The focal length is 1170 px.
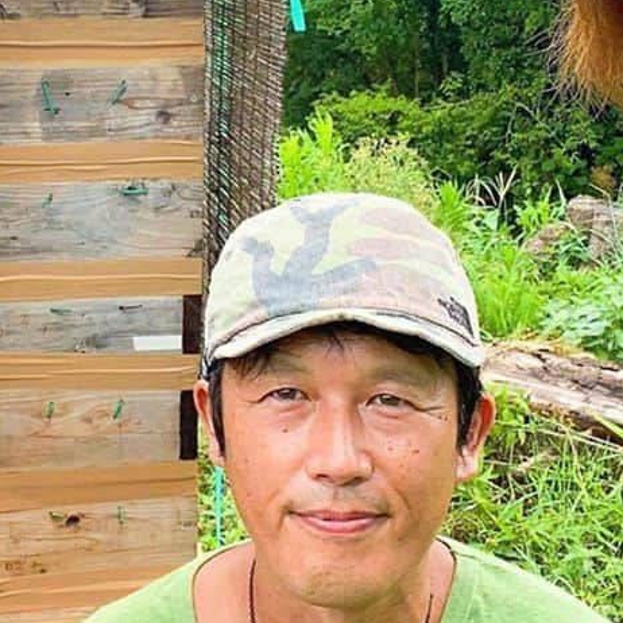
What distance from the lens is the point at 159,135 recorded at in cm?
245

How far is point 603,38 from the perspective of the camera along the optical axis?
1476 mm

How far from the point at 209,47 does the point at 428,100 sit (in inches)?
406

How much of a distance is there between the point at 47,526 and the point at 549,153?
9.42m

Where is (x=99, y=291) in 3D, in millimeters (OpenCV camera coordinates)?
(-463, -44, 2543)

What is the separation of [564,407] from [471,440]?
115 inches

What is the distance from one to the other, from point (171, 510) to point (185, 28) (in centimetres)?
111

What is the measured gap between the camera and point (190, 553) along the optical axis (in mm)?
2812

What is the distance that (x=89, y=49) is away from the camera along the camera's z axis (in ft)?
7.72

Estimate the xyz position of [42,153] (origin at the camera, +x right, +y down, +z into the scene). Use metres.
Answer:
(-0.56, -0.33, 2.40)

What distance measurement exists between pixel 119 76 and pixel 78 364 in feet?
2.12

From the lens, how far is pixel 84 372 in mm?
2601

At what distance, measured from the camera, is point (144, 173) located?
97.3 inches

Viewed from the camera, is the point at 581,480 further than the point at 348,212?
Yes

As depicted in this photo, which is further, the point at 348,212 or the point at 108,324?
the point at 108,324

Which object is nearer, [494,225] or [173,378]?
[173,378]

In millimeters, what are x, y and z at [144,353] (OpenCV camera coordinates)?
(-372, 92, 2623)

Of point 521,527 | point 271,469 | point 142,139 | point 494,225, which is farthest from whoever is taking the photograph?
point 494,225

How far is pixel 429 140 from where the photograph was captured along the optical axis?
38.6ft

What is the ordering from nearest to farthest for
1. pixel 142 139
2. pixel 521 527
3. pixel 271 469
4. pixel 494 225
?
pixel 271 469 → pixel 142 139 → pixel 521 527 → pixel 494 225

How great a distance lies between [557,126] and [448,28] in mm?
1961

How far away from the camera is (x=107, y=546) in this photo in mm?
2771

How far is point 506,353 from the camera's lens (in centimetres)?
463
